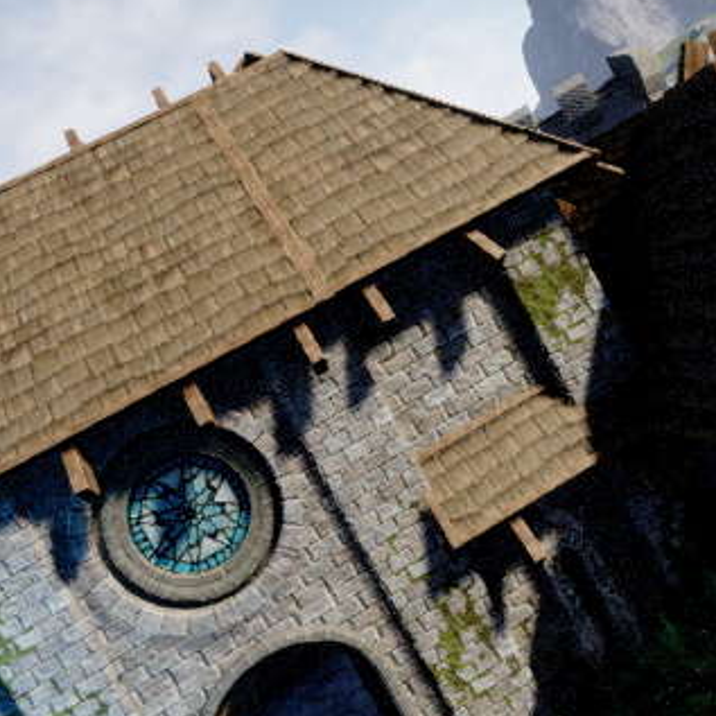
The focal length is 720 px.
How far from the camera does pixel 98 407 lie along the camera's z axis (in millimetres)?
7387

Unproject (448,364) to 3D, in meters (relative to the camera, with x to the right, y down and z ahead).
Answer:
(1.04, 0.06, 8.38)

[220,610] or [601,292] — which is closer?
[220,610]

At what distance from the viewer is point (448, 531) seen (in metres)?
7.90

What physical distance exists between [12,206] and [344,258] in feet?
14.2

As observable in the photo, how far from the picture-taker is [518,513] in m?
8.04

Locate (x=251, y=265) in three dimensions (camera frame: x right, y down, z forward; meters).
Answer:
(-1.17, -1.04, 7.95)

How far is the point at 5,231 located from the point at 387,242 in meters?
4.67

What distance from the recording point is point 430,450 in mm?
8323

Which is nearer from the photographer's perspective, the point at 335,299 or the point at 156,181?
the point at 335,299

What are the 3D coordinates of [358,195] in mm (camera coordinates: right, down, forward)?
(-1, -1883, 8217)

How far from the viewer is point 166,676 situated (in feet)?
25.8

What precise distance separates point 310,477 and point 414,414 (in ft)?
4.52

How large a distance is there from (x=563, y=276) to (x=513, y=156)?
1.49 m

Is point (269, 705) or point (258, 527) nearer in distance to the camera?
point (258, 527)

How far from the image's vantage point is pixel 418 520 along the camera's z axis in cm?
814

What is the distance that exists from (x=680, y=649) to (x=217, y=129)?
7829 millimetres

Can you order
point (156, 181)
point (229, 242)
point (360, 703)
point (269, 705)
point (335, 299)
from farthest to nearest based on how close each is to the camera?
point (269, 705) → point (360, 703) → point (156, 181) → point (229, 242) → point (335, 299)

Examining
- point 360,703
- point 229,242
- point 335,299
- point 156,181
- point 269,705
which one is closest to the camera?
point 335,299

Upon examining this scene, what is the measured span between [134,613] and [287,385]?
114 inches

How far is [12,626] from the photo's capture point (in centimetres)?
754

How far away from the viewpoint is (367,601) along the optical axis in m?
8.18

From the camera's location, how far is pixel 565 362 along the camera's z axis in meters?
8.37
